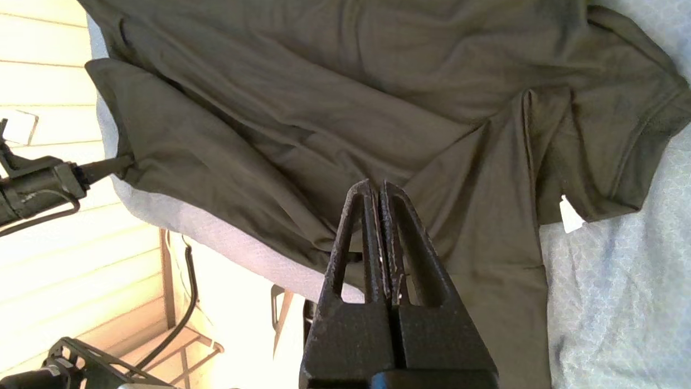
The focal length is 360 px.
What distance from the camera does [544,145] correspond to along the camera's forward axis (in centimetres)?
26.5

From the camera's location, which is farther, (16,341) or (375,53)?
(16,341)

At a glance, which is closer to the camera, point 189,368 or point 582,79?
point 582,79

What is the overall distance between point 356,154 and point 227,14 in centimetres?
22.4

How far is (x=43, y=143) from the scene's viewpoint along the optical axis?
3.730 ft

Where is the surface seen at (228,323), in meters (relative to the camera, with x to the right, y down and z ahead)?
(-0.514, 0.564, 1.552)

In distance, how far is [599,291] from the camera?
287 millimetres

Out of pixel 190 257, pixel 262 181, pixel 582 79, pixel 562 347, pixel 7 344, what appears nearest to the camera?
pixel 582 79

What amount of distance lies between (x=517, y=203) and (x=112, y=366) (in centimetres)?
67.2

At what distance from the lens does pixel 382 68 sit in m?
0.330

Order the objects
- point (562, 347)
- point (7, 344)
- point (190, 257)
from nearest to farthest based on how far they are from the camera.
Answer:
point (562, 347)
point (7, 344)
point (190, 257)

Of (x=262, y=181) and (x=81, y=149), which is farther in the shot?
(x=81, y=149)

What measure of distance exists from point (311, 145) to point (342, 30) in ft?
0.389

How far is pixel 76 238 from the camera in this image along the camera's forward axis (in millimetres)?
1323

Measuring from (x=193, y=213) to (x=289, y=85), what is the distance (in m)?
0.275

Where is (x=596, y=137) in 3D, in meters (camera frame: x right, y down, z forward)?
(0.179, -0.041, 0.252)

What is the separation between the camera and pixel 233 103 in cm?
42.8

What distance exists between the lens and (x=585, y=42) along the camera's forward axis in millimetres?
242

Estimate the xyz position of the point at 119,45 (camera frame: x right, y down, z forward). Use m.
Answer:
(-0.317, -0.209, 0.496)

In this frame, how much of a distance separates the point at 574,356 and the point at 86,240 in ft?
5.225

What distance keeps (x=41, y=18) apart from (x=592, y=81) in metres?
1.428

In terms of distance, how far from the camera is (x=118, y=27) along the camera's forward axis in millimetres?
485

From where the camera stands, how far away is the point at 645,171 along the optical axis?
240mm
